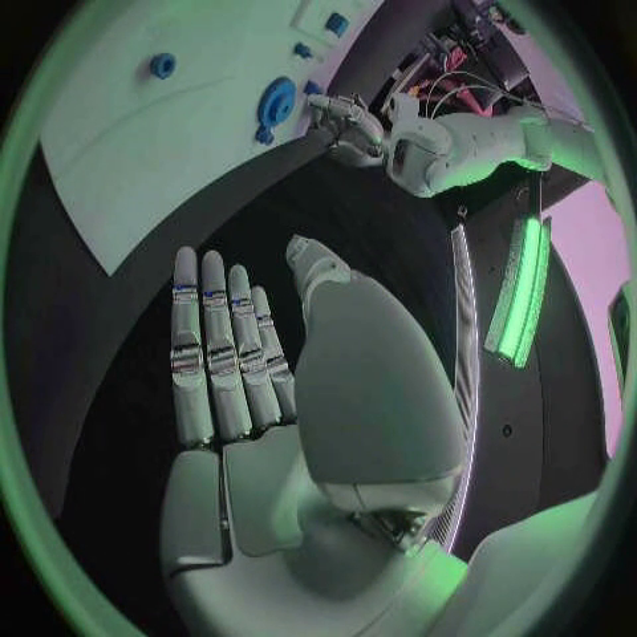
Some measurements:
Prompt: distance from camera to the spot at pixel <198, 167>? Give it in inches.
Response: approximately 6.0 in

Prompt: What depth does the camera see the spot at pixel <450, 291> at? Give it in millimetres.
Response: approximately 1482 mm

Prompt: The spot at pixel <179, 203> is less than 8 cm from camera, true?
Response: no

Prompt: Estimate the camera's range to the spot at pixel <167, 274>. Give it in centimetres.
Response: approximately 23.3 cm

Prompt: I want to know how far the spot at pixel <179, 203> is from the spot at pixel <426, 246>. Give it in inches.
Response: approximately 69.6 in

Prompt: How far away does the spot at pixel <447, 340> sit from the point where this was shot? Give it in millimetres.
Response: approximately 1254 mm

